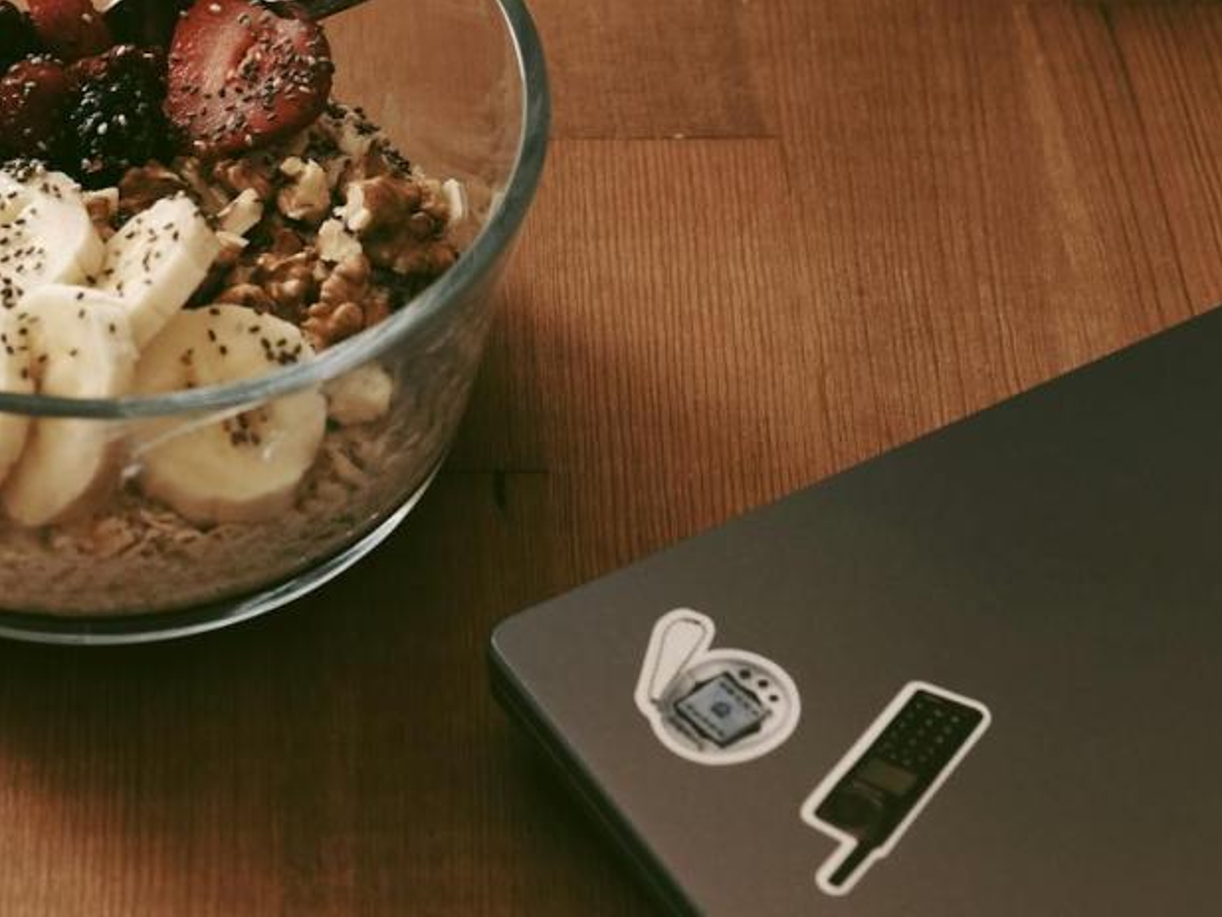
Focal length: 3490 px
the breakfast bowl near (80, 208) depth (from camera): 59.6 cm
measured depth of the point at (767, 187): 67.2 cm
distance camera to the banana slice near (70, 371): 56.2 cm
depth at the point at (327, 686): 59.4 cm
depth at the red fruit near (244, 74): 62.1 cm
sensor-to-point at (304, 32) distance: 62.1 cm
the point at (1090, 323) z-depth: 64.9 cm
